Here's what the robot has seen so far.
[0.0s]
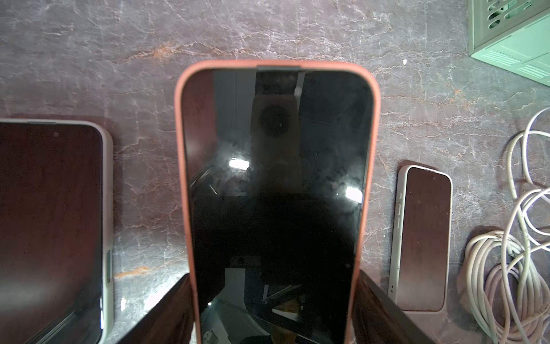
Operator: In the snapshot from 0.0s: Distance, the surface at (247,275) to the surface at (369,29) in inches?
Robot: 11.1 inches
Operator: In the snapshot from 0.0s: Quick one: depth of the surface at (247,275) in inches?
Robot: 3.2 inches
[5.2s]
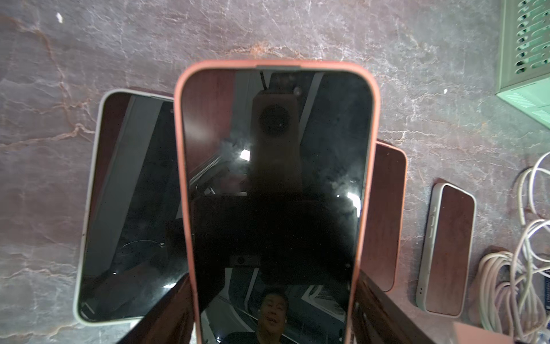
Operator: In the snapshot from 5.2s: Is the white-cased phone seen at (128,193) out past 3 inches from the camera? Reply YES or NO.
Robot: YES
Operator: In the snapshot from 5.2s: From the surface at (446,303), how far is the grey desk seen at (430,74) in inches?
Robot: 11.1 inches
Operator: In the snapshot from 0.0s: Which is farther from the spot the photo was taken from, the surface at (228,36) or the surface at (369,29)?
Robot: the surface at (369,29)
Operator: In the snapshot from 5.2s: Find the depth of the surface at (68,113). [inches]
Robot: 5.3 inches
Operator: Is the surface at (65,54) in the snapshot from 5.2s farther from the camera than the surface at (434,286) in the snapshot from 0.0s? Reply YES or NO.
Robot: NO
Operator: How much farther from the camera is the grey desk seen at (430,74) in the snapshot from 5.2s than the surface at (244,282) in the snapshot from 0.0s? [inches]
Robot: 7.3 inches
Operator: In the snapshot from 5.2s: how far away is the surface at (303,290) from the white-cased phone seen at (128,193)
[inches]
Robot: 5.2 inches
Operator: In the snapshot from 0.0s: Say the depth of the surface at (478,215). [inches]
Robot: 10.4 inches
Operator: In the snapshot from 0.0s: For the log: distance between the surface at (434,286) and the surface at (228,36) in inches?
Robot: 13.3 inches
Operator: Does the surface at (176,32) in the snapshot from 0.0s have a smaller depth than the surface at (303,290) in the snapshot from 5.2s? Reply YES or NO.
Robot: NO
